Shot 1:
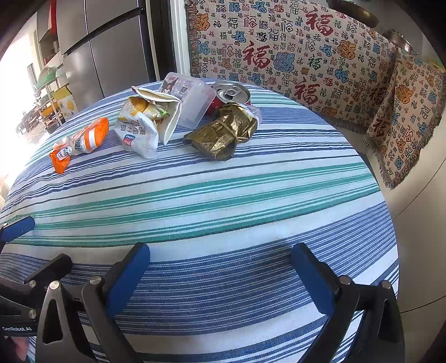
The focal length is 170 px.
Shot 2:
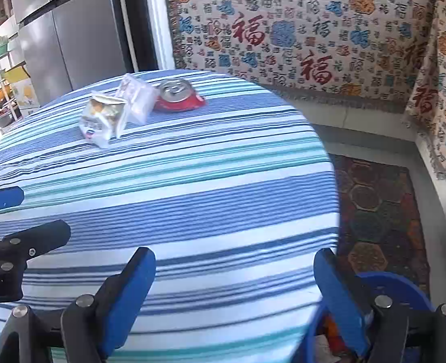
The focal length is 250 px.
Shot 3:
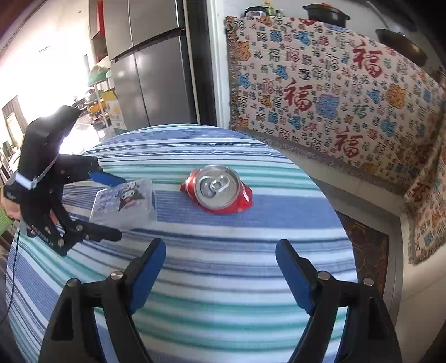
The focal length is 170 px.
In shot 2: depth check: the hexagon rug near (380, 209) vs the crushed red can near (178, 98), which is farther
hexagon rug
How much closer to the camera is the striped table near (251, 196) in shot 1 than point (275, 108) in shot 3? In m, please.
0.459
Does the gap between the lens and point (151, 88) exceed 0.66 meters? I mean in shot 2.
no
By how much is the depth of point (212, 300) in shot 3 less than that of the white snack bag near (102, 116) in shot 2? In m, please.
0.146
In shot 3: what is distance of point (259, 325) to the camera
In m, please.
0.121
